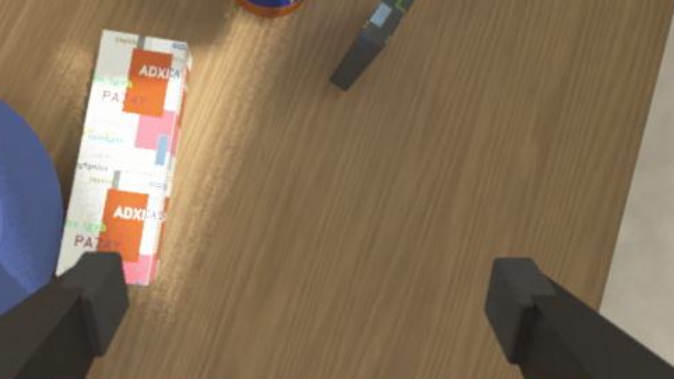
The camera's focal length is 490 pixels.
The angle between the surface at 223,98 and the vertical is 90 degrees.
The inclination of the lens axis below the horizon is 78 degrees.
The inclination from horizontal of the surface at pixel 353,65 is 90 degrees.
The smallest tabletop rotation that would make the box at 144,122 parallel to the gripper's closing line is 84 degrees.
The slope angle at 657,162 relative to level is 90 degrees.
